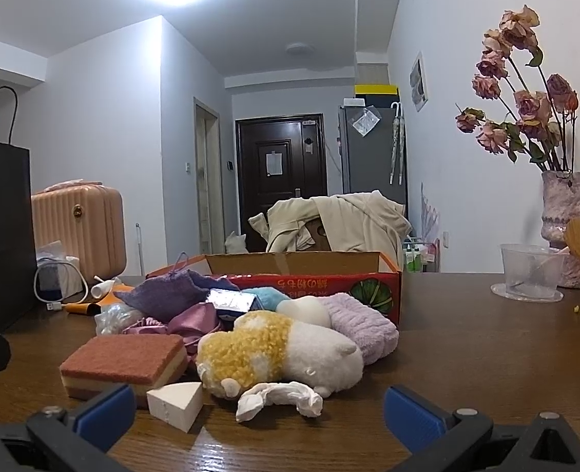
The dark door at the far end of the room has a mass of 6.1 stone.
1. Judging from the image, how far is the box at <367, 280> from the plush at <279, 354>? Roughly is fine.
The estimated distance from the plush at <279, 354> to the box at <367, 280> is 0.2m.
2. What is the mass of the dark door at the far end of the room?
6.1 stone
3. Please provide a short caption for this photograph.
A gripper faces a pile of assorted soft household items on a wooden table in a home.
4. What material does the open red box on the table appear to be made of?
Cardboard
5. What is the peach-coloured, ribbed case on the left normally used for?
Carrying belongings when travelling
6. Assess if the plush at <279, 354> is at a larger distance from the camera than the surface at <276, 141>. Write 1 for yes and 0 for no.
0
7. Would you say the surface at <24, 368> is behind the white wedge at <175, 405>, depth-wise, from the camera's view? Write 1 for yes and 0 for no.
1
